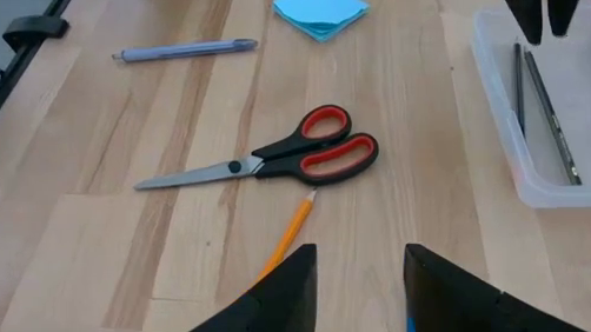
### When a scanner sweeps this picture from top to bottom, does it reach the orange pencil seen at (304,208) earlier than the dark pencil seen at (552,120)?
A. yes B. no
B. no

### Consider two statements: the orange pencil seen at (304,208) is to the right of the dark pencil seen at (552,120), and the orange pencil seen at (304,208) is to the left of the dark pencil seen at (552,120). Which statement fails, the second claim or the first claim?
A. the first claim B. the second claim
A. the first claim

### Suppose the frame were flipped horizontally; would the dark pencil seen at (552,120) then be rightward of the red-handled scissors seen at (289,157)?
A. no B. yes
A. no

